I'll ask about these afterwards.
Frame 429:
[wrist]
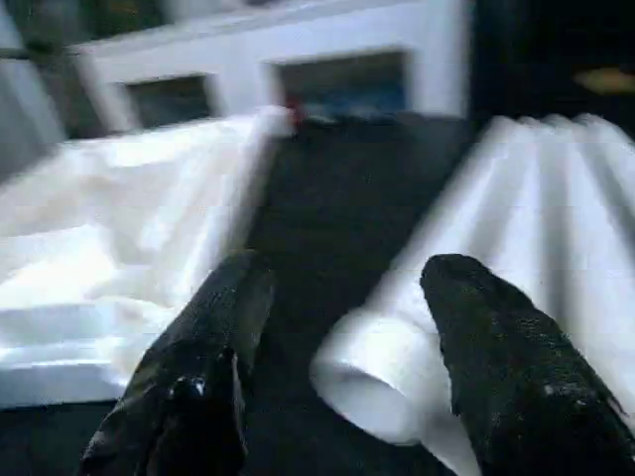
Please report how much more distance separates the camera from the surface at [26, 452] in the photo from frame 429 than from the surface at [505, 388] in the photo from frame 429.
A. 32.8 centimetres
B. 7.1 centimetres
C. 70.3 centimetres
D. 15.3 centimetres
D

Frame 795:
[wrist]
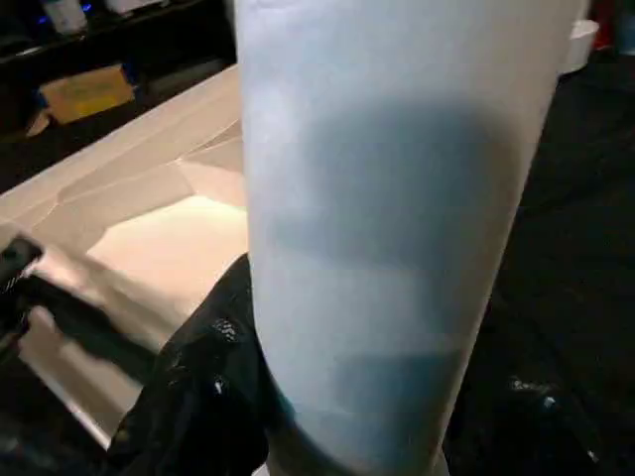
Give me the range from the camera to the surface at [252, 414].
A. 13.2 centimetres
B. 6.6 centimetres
B

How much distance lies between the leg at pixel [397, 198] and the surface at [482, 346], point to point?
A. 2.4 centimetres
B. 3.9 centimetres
B

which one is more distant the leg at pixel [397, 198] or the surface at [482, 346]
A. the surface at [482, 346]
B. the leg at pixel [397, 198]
A

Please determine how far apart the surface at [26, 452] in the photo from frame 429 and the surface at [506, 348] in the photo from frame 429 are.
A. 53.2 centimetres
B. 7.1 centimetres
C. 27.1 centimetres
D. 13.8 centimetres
C

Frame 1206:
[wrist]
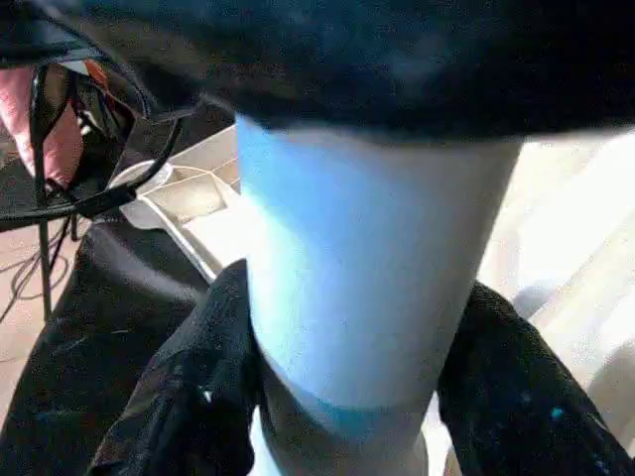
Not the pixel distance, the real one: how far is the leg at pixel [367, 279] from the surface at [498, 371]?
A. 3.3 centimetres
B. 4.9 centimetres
A

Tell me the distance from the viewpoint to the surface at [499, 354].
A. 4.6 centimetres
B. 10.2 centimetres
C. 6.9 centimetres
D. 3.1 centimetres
C

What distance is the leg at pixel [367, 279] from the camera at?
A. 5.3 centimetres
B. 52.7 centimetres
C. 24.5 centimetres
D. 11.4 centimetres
A

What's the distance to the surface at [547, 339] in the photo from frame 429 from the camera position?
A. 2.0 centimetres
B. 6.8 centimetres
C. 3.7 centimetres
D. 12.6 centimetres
B

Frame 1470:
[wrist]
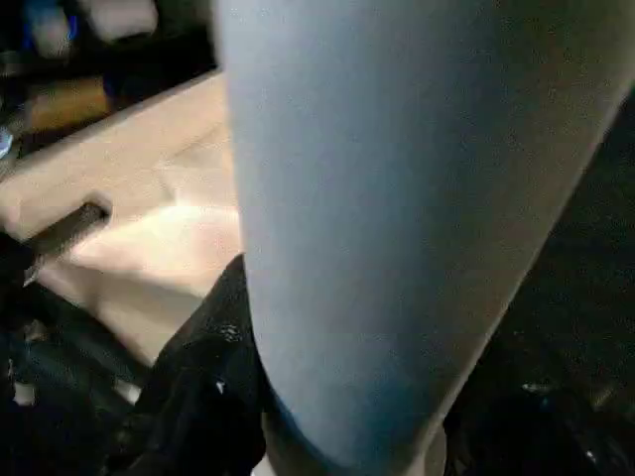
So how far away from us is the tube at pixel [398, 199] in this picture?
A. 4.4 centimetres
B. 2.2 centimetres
A

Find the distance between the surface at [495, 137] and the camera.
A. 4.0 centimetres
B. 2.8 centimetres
A

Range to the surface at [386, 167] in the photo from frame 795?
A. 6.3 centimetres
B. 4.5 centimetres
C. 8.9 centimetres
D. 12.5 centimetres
B

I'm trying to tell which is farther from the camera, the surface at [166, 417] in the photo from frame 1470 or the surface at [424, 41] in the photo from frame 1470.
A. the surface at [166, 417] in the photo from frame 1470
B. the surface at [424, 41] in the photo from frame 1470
A

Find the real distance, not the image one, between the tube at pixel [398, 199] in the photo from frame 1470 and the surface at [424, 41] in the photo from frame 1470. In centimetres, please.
1.6 centimetres

